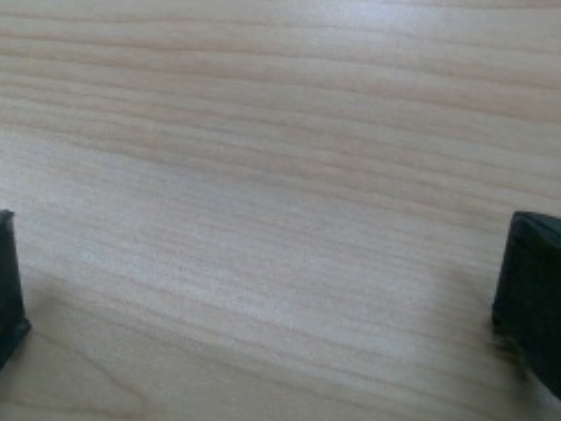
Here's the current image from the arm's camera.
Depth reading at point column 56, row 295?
9.7cm
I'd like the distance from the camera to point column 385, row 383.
9.7cm
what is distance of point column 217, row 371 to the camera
9.4cm
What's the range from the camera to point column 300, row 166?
11.6cm
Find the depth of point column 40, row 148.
11.1cm
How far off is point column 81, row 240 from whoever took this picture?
10.2cm
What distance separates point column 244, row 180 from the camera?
11.3cm
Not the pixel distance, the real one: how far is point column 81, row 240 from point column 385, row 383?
6.7cm
